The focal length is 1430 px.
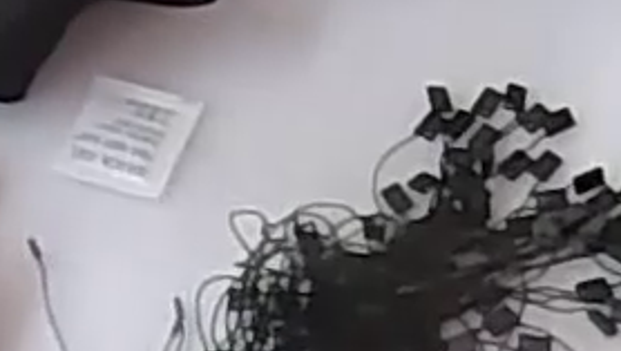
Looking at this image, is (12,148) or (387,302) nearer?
(387,302)

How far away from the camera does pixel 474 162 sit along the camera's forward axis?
46.0 centimetres

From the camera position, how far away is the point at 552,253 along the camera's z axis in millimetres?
440

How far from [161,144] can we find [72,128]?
1.22 inches

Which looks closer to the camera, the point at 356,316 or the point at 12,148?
the point at 356,316

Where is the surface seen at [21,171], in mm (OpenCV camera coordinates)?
(-95, -2, 478)

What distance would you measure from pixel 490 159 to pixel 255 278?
3.43 inches

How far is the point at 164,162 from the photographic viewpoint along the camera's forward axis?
0.477 meters

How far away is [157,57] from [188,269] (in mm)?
85

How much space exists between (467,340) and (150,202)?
116 mm

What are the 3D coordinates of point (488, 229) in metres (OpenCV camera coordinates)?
(0.055, 0.017, 0.446)

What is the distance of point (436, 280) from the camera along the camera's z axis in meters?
0.438

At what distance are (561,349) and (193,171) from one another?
0.135 meters

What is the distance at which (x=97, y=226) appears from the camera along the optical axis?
0.468m

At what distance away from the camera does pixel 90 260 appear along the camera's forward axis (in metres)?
0.462

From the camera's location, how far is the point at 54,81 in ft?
1.619

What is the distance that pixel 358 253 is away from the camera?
446 mm

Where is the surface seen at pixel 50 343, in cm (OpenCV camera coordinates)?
(-8.0, 5.1, 44.5)

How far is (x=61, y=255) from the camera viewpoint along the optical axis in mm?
464

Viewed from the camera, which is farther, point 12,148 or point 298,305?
point 12,148

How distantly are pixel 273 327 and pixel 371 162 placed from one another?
0.075m
